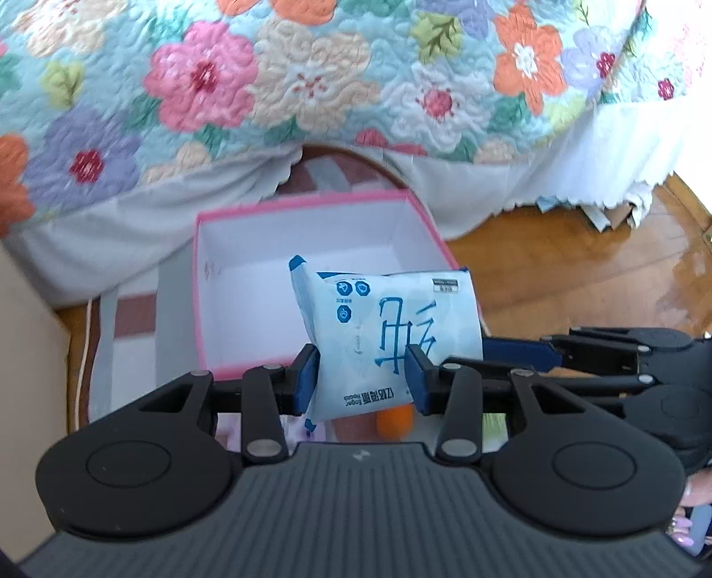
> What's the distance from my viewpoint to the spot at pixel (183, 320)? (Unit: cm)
Roughly 39.0 cm.
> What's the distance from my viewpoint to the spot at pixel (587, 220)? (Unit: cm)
Roughly 74.5 cm.
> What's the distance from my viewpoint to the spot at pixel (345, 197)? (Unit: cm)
Roughly 42.3 cm.
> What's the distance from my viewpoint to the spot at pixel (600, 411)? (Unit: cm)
Roughly 6.2 cm.
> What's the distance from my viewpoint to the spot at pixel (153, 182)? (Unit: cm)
Roughly 37.7 cm.
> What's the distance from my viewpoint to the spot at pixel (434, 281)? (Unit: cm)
Roughly 17.9 cm.
